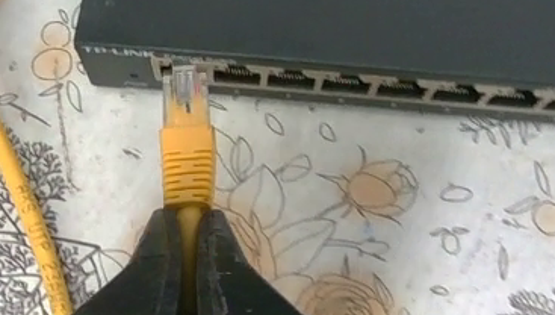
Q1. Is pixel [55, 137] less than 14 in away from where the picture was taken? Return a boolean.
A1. True

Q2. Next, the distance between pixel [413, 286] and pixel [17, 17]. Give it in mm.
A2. 144 mm.

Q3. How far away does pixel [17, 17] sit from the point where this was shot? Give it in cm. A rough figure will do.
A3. 20 cm.

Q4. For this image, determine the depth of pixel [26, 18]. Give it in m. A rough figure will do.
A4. 0.20 m.

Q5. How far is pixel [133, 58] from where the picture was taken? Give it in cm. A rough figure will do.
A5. 17 cm.

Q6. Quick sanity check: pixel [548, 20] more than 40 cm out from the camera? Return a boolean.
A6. False

